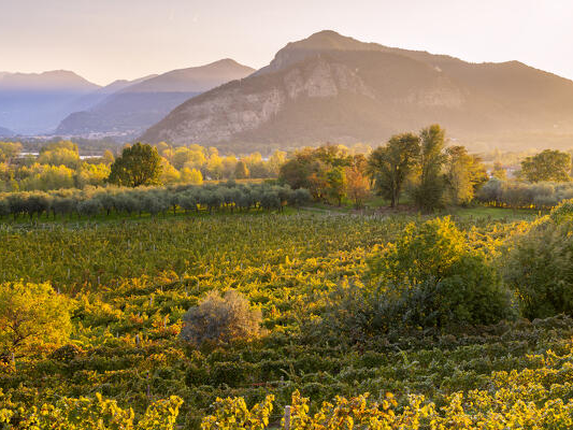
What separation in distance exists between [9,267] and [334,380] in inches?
1313

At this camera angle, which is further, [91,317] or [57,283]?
[57,283]

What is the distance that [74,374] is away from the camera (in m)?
15.4

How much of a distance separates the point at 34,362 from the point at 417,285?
1848 cm

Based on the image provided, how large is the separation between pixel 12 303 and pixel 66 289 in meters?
14.0

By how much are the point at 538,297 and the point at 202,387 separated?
1973cm

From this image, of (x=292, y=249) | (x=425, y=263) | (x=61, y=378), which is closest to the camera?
(x=61, y=378)

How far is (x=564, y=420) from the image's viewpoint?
7839 millimetres

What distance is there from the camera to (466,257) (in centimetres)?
1849

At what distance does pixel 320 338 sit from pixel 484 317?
27.4ft

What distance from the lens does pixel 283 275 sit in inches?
1237

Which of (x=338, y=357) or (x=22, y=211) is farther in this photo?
(x=22, y=211)

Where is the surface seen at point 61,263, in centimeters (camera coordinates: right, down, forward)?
(-2189, 477, 3394)

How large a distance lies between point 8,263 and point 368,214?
54.9 m

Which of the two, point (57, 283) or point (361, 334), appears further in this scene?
point (57, 283)

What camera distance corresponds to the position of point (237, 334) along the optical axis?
61.3 ft

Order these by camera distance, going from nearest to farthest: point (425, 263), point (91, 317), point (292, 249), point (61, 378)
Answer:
point (61, 378) → point (425, 263) → point (91, 317) → point (292, 249)

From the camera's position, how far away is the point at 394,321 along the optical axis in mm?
17949

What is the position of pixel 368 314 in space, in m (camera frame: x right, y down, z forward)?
(4.14, 5.05, 18.23)

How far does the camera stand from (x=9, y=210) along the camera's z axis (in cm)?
6326

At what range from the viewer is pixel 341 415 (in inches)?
353

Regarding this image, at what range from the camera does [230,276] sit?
31.9 m

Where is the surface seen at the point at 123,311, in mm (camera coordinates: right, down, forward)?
(-11960, 7043, 25640)
